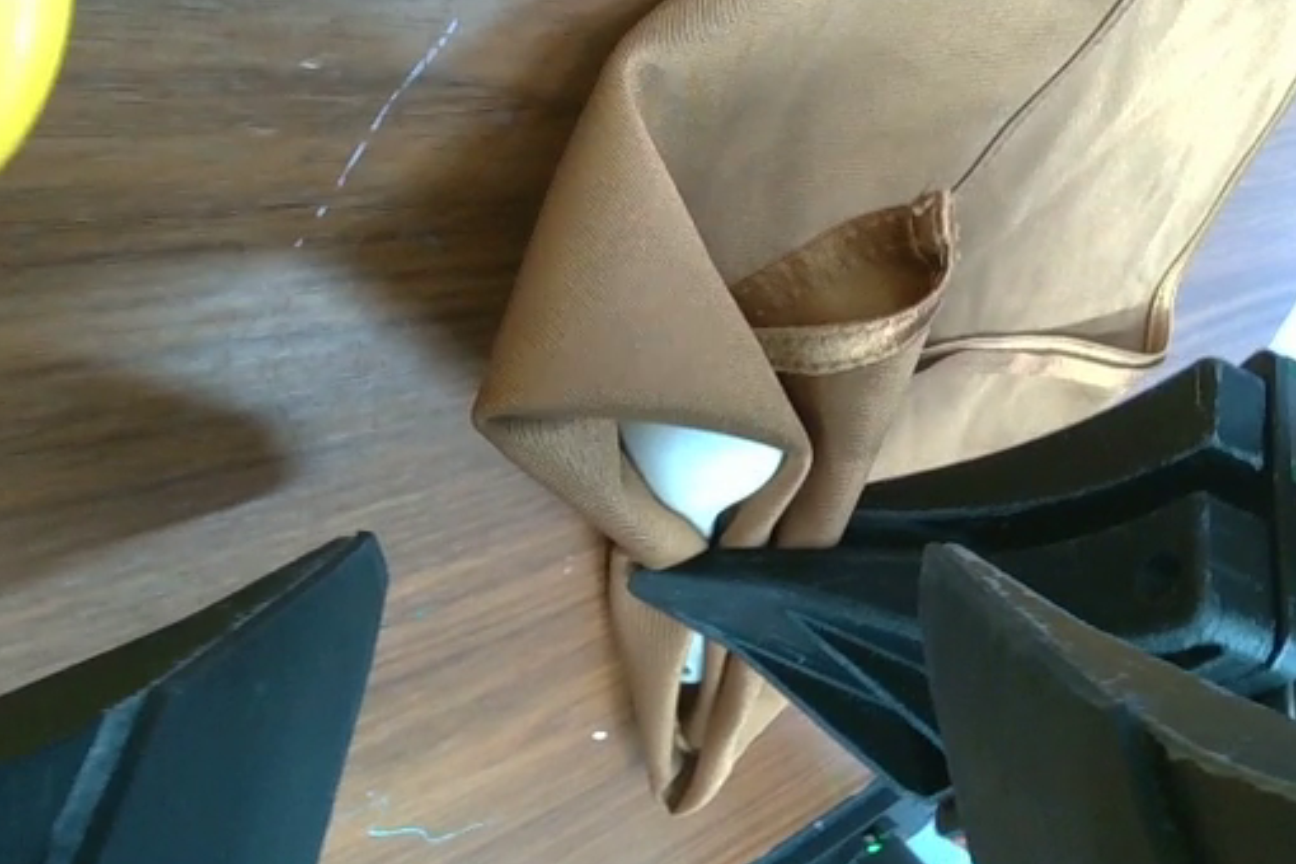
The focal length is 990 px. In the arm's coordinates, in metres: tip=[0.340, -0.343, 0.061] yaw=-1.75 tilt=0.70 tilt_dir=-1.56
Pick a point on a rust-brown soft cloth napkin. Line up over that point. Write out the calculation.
Rust-brown soft cloth napkin: at (1027, 39)
Spot straight below the gripper: (586, 499)
Gap right in the image: about 0.140 m
Gap up in the image: about 0.033 m
Image right, in the arm's axes = (cos(yaw), sin(yaw)) = (cos(-1.75), sin(-1.75)) = (-0.178, -0.984)
Image up, in the arm's axes = (-sin(yaw), cos(yaw)) = (0.984, -0.178)
Move = gap right * image right + gap up * image up = 0.140 * (-0.178, -0.984) + 0.033 * (0.984, -0.178) = (0.008, -0.144) m
Goal = tip + move = (0.340, -0.343) + (0.008, -0.144) = (0.348, -0.487) m
Length of the move = sqrt(0.008^2 + (-0.144)^2) = 0.144 m
Lined up already (within 0.02 m)? 0.144 >= 0.02, so no
